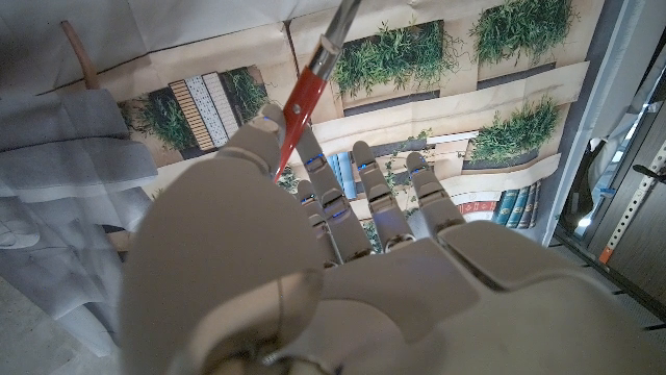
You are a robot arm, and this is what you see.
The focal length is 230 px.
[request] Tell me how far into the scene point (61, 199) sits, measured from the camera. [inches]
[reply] 22.3 in
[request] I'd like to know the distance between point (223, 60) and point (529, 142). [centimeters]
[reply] 73.3 cm
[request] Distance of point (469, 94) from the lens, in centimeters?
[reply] 50.6 cm
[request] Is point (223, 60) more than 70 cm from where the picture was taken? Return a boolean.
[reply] False
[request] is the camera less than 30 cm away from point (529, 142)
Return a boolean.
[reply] False
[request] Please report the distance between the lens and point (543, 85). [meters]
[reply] 0.542 m
